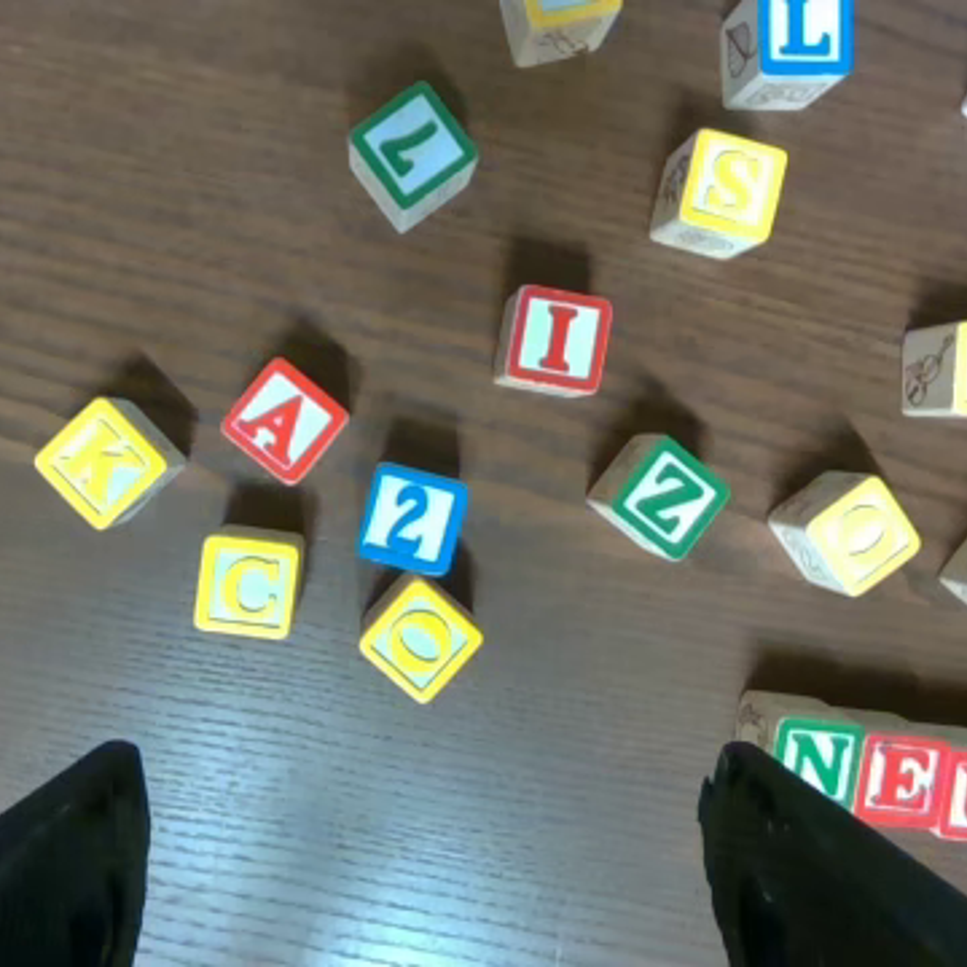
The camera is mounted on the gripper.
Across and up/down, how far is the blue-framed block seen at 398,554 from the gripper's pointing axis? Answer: 0.6 centimeters left, 6.8 centimeters down
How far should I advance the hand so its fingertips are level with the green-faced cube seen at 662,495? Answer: 17.7 centimeters
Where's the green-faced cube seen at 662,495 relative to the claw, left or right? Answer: Right
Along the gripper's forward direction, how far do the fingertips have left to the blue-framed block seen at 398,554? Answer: 16.5 centimeters
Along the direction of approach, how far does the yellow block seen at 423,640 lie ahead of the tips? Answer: 15.5 centimeters
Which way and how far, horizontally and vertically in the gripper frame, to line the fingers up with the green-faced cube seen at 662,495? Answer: 7.7 centimeters right, 5.3 centimeters down
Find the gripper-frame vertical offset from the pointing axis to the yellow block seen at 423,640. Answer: 9.3 centimeters down
